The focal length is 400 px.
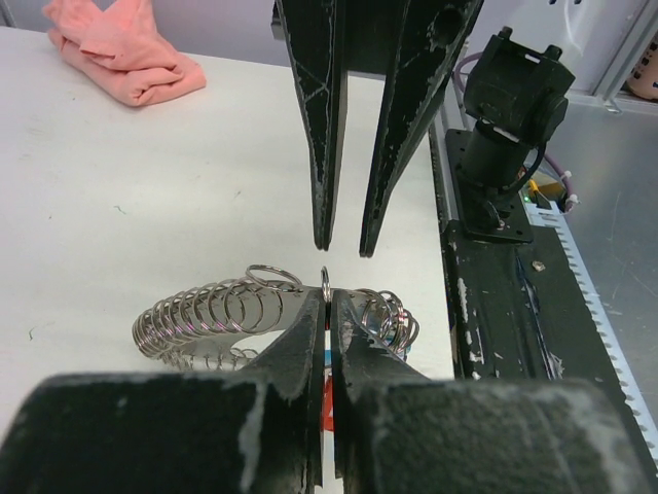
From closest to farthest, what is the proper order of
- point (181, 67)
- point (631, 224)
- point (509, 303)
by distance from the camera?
point (509, 303) < point (631, 224) < point (181, 67)

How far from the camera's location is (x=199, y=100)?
531mm

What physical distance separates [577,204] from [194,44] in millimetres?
622

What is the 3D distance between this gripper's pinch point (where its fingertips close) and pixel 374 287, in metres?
0.20

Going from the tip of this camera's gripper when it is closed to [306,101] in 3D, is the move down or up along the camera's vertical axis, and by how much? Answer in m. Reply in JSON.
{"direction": "up", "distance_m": 0.063}

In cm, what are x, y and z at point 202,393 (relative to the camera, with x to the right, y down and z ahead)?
(-1.1, 1.2, 3.3)

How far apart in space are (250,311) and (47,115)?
479 mm

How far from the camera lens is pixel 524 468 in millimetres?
29

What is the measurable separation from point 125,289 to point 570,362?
0.35 meters

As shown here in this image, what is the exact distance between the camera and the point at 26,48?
0.58 metres

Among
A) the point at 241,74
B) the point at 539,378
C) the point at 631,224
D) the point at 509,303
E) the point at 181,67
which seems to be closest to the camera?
the point at 539,378

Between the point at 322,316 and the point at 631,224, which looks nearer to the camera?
the point at 322,316

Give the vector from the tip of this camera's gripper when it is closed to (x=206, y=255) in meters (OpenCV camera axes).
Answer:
(-0.110, -0.011, 0.200)

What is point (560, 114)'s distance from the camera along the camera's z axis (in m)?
0.36

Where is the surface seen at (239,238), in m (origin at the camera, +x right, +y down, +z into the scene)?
(-0.088, -0.007, 0.366)

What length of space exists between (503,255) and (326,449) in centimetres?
33.7

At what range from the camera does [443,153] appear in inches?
19.37

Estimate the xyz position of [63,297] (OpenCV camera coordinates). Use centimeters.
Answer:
(-20.9, 4.0, 30.5)

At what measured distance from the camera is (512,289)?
35.4cm

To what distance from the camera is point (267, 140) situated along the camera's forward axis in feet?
1.58

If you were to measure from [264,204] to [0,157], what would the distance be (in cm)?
28.1

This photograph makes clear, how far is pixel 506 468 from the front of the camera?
0.03m

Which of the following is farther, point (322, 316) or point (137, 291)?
point (137, 291)

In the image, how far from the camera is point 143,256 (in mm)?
341

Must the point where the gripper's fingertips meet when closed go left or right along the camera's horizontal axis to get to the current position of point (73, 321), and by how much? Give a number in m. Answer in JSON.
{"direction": "left", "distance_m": 0.191}

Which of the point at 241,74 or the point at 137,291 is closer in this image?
the point at 137,291

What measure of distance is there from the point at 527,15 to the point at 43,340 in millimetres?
455
